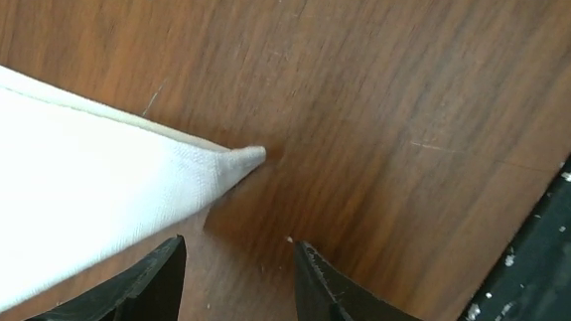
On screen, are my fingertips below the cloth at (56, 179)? yep
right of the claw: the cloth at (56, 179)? nope
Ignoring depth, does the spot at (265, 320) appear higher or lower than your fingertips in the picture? lower
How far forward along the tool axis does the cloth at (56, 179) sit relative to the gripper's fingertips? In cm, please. 4.0
